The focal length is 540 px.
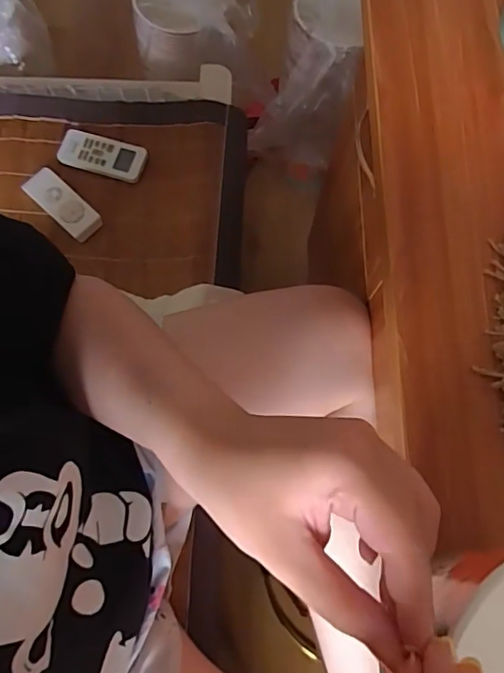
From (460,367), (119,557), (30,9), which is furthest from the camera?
(30,9)

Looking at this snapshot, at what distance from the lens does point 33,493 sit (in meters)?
0.302

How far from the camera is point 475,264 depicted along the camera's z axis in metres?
0.408

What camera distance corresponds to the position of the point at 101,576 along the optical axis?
0.415m

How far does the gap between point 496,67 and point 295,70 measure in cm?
50.0

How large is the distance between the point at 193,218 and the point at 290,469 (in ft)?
1.895

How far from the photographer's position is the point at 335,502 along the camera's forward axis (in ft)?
0.737

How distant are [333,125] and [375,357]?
53.0 centimetres

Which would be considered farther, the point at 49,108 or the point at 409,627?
the point at 49,108

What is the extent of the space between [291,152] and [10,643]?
0.879 metres

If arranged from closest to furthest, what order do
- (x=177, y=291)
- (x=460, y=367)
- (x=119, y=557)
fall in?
(x=460, y=367) < (x=119, y=557) < (x=177, y=291)

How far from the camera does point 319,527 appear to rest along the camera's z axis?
0.234m

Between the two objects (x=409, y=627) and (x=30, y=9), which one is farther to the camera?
(x=30, y=9)

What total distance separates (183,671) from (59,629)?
0.890 feet

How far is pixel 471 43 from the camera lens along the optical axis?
463 mm

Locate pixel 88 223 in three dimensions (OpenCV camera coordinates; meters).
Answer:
(-0.233, -0.160, 0.743)

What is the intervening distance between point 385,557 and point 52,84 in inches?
33.49

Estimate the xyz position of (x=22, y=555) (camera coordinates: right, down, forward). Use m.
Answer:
(-0.128, 0.121, 0.296)

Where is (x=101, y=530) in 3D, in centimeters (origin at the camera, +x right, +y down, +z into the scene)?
(-12.5, 15.9, 44.2)

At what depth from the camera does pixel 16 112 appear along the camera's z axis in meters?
0.786

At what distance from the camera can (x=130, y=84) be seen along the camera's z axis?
0.832 meters

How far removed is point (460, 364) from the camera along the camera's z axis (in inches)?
15.09
